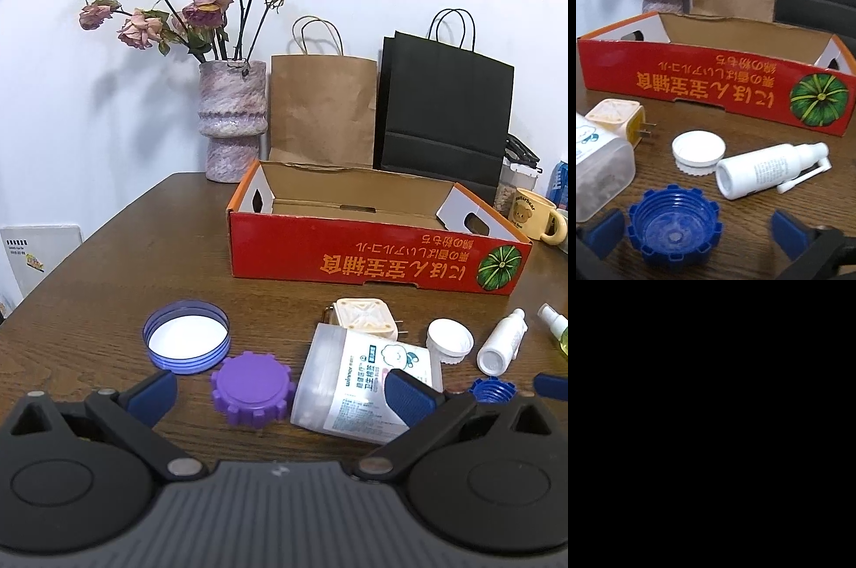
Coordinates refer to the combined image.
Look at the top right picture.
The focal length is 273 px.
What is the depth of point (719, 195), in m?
0.192
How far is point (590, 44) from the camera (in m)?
0.290
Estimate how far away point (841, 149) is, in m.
0.245
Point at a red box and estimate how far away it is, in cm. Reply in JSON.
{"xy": [720, 87], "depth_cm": 27.5}
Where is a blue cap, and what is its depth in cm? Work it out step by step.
Pixel: (674, 228)
Opposite edges: (628, 234), (718, 218)
Apparent size = sqrt((718 - 628)**2 + (234 - 218)**2) = 91 px
Real size ~ 4.7 cm
Depth = focal length * real size / apparent size = 273 * 4.7 / 91 = 14.1 cm
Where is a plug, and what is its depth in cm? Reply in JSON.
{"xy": [618, 118], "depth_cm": 21.3}
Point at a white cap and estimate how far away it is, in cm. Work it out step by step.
Pixel: (698, 149)
Opposite edges: (672, 153), (724, 153)
Apparent size = 724 - 672 = 52 px
Real size ~ 3.9 cm
Depth = focal length * real size / apparent size = 273 * 3.9 / 52 = 20.5 cm
